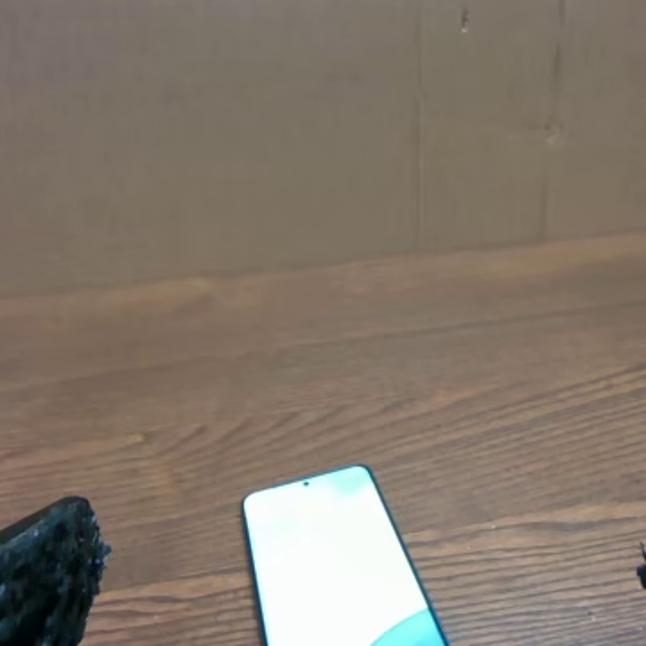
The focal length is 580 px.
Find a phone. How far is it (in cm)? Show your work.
Location: (341, 598)
Opposite edges: (255, 582), (407, 554)
Span in pixels = √((407 - 255)² + (582 - 554)²) = 155 px
Physical span ≈ 7.5 cm
Distance = focal length · physical span / span in pixels = 580 · 7.5 / 155 = 28.1 cm
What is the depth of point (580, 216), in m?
0.670
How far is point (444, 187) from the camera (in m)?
0.627
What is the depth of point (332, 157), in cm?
59.1
